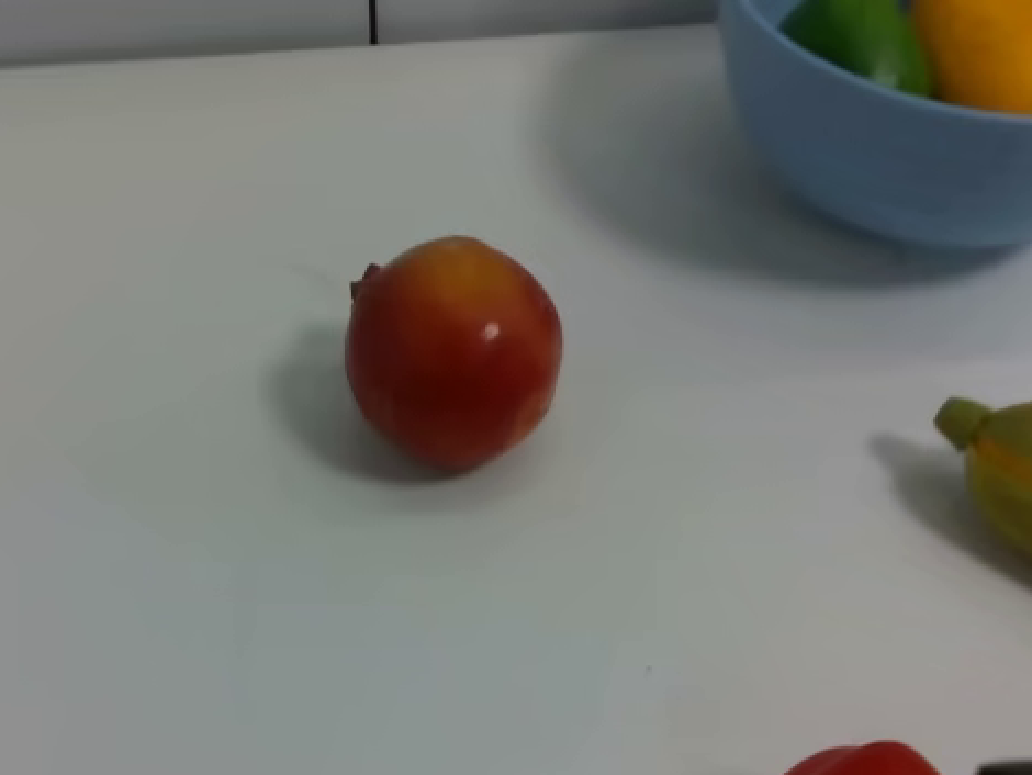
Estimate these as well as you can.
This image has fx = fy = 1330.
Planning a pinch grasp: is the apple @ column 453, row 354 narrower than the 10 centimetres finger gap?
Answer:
Yes.
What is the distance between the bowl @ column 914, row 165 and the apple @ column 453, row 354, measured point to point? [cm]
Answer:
17.5 centimetres.
